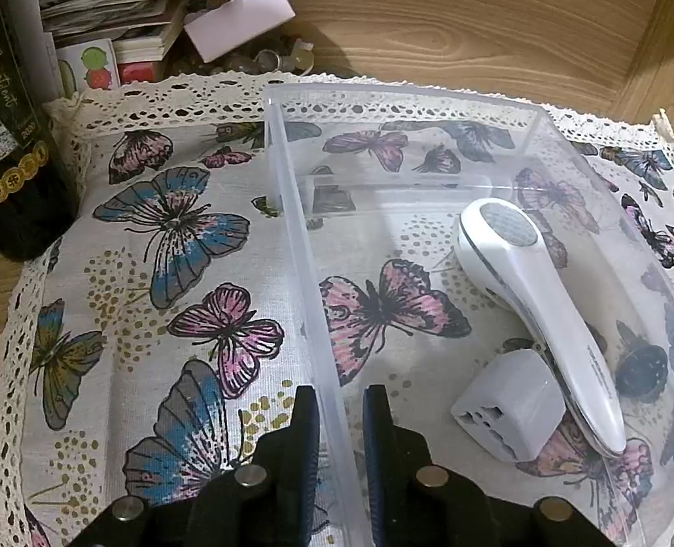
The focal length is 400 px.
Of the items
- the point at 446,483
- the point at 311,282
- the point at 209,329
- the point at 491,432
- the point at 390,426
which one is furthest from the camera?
the point at 209,329

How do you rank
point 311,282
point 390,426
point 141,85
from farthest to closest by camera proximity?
1. point 141,85
2. point 311,282
3. point 390,426

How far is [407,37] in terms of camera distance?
0.339 meters

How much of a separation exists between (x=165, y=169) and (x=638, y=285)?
0.283m

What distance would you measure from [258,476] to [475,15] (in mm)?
422

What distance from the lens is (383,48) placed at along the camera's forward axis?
344 millimetres

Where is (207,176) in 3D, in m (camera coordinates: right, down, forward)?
(-0.081, -0.062, 0.239)

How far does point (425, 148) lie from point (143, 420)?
20.7 centimetres

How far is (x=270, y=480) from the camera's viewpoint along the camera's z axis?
7.4 cm

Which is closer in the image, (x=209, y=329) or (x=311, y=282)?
(x=311, y=282)

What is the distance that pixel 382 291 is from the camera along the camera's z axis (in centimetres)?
20.2

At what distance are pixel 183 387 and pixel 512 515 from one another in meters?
0.138

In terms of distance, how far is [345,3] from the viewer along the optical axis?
303 millimetres

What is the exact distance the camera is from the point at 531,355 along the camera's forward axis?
0.482ft

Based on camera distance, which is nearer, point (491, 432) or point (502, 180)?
point (491, 432)

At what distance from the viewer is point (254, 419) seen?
6.03 inches

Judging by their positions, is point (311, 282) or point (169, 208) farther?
point (169, 208)

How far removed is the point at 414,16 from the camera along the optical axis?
0.321 m

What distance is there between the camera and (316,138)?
20.7cm

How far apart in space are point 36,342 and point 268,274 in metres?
0.131

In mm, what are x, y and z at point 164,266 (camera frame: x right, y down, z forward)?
(-90, -5, 197)

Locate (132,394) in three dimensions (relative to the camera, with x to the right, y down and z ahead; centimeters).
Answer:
(-8.9, 5.1, 15.3)

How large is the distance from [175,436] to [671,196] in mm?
498
